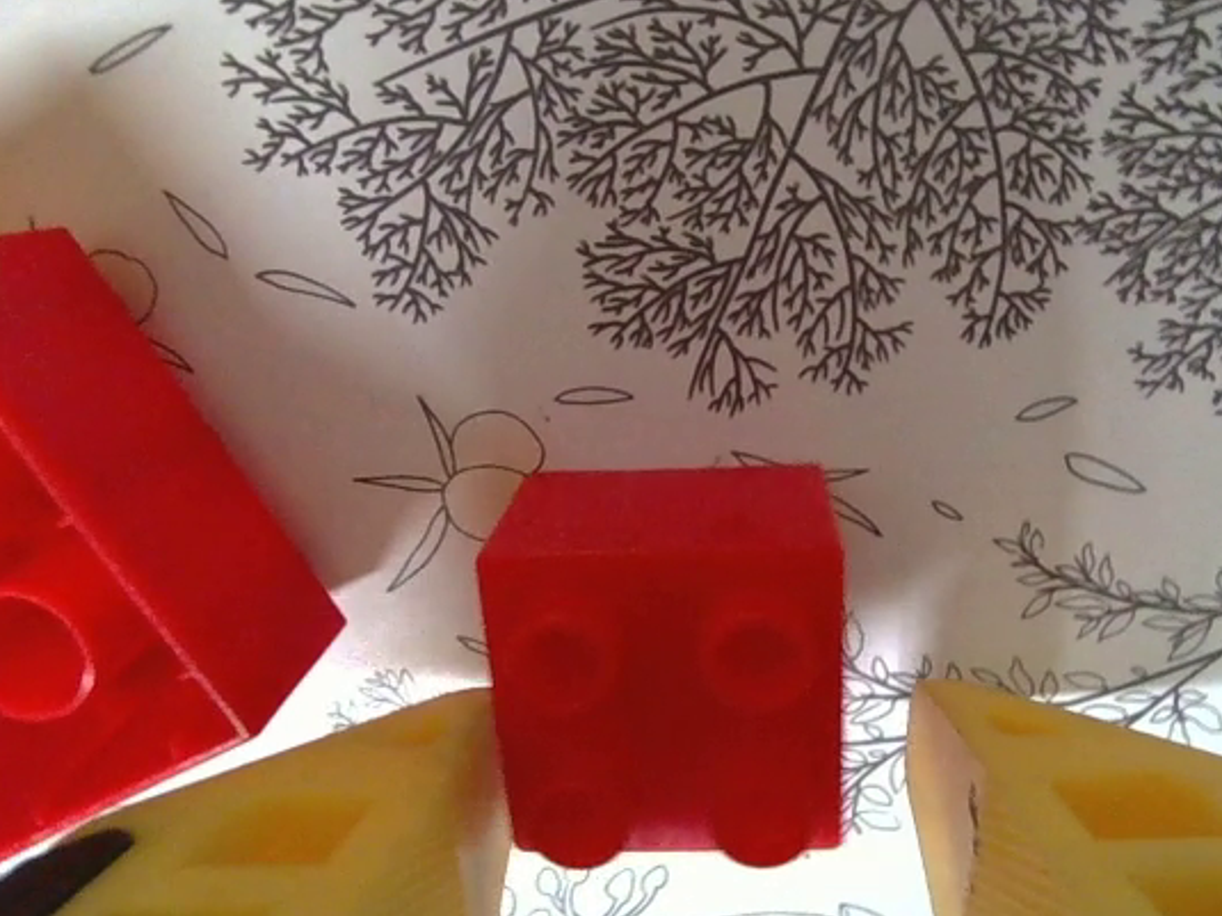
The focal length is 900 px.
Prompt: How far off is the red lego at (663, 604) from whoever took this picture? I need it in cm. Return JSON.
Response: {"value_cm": 7.8}

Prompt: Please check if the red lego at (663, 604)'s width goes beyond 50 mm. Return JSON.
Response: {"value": false}

